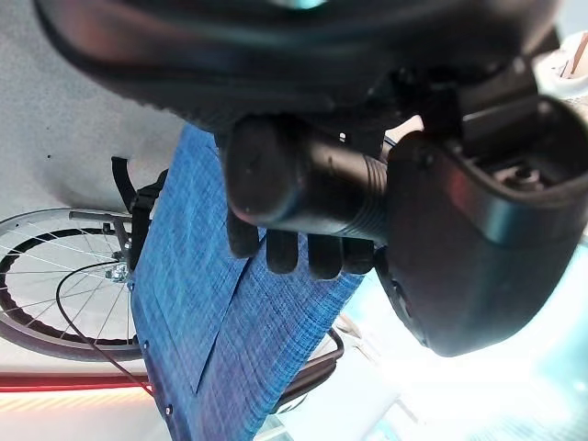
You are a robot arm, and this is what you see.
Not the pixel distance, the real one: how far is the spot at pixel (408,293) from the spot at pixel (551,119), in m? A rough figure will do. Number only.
0.04
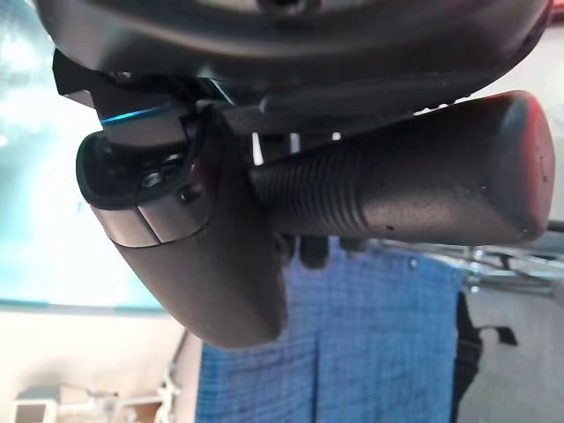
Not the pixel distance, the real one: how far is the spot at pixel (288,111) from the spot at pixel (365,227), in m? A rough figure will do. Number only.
0.03
